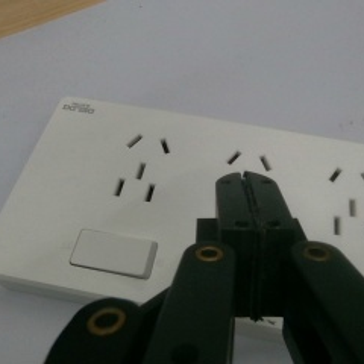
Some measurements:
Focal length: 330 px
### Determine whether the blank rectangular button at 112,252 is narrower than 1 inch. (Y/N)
Y

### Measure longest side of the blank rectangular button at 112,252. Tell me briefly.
It comes to about 1.2 inches.

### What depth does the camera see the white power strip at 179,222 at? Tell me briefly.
Its depth is about 5.0 inches.

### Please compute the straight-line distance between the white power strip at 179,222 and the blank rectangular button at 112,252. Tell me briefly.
roughly 1.1 inches

